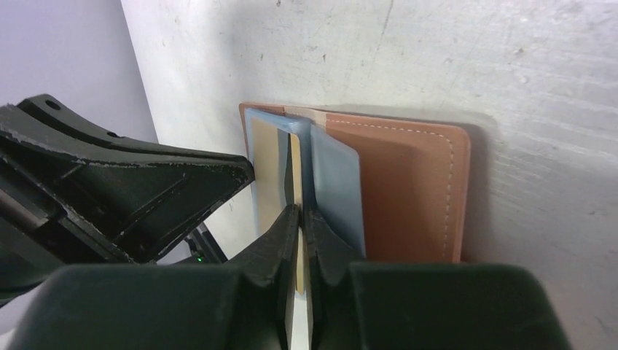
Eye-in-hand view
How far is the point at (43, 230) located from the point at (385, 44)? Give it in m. 0.17
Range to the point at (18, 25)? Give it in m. 0.46
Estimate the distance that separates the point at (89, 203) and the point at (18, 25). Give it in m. 0.50
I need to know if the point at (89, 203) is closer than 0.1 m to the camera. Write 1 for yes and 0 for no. 0
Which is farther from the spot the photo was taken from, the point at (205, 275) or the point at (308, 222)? point at (308, 222)
